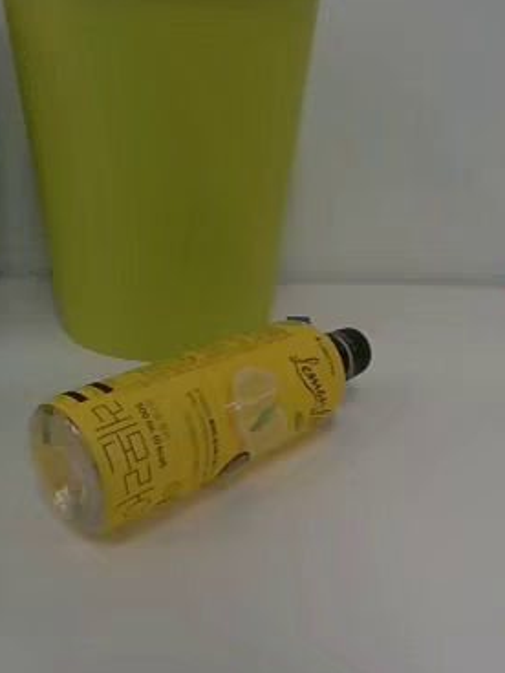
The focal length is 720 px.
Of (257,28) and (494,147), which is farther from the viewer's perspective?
(494,147)

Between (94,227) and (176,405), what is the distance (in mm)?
181

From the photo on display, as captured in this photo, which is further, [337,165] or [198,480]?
[337,165]

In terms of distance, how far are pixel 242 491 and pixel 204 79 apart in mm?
225

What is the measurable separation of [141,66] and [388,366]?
24.9 cm

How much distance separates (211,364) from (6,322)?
0.259m

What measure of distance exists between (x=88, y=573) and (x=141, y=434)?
0.063 meters

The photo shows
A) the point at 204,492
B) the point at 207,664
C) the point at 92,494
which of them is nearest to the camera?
the point at 207,664

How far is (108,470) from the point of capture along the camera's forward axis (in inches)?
11.37

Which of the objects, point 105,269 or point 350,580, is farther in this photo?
point 105,269

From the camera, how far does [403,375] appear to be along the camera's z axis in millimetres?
491

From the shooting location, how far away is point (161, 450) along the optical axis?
0.306 metres

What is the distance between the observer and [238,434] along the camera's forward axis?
339mm

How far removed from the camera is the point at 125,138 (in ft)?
1.378

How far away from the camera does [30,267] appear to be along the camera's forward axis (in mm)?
636

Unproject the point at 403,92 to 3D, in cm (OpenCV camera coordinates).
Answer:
(12.2, -19.6, 59.9)

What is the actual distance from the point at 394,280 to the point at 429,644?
44.1cm

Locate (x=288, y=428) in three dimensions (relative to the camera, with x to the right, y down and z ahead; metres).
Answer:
(0.018, 0.048, 0.365)

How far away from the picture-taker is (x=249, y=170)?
0.451 metres

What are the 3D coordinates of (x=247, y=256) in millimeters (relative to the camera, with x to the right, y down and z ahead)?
(-3, -52, 485)

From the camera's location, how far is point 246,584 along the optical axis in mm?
295

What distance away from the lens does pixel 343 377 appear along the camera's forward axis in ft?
1.294

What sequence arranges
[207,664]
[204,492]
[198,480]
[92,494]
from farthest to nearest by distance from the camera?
[204,492] > [198,480] > [92,494] > [207,664]
